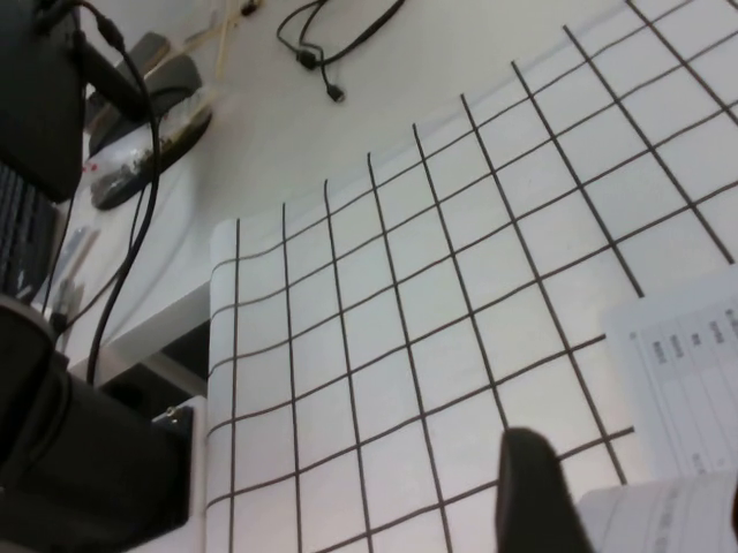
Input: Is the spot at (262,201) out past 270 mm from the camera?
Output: Yes
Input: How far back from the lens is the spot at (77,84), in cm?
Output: The distance between the lens and the spot at (77,84) is 60.8 cm.
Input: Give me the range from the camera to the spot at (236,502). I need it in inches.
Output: The spot at (236,502) sits 15.6 in from the camera.
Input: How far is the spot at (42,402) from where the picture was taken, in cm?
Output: The distance from the camera to the spot at (42,402) is 36.1 cm.
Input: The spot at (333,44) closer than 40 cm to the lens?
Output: No
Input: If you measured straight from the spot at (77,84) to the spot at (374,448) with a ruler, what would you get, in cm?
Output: The spot at (374,448) lies at a distance from the spot at (77,84) of about 43.6 cm.
